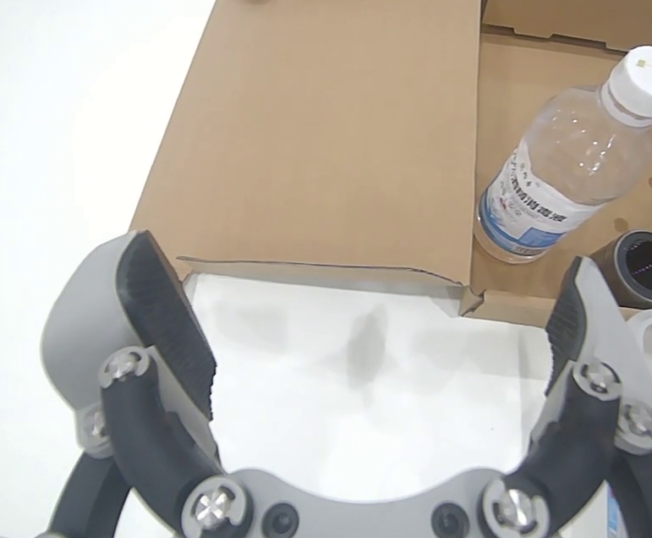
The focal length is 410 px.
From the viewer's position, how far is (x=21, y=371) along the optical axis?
1.057ft

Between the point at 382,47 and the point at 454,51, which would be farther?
the point at 382,47

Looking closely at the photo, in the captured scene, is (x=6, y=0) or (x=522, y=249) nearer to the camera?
(x=522, y=249)

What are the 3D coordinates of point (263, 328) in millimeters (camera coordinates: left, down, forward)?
(47, 45, 318)

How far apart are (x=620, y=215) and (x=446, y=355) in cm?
19.6

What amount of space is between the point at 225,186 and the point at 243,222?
0.130ft

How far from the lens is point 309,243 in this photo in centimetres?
29.5

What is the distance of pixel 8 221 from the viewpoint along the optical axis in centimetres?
35.9

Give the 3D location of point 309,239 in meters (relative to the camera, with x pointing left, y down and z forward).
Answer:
(0.011, -0.021, 0.296)

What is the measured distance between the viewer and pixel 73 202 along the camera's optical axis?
0.36 metres

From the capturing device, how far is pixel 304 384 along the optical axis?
304mm

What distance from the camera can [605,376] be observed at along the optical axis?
0.266 ft

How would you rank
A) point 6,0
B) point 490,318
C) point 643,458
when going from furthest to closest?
point 6,0 → point 490,318 → point 643,458

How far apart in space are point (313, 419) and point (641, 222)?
314mm

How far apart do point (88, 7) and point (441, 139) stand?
41.8 cm

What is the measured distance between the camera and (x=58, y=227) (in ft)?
1.16

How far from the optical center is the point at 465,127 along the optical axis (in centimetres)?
28.2

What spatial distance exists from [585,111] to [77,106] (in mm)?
428

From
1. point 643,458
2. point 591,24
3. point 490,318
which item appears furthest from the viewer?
point 591,24

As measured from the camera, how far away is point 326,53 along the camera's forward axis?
349 mm

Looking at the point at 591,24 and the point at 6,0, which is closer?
the point at 591,24

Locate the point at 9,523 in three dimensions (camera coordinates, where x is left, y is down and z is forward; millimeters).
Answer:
(219, 176, 294)

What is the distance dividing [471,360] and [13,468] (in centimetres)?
33.9
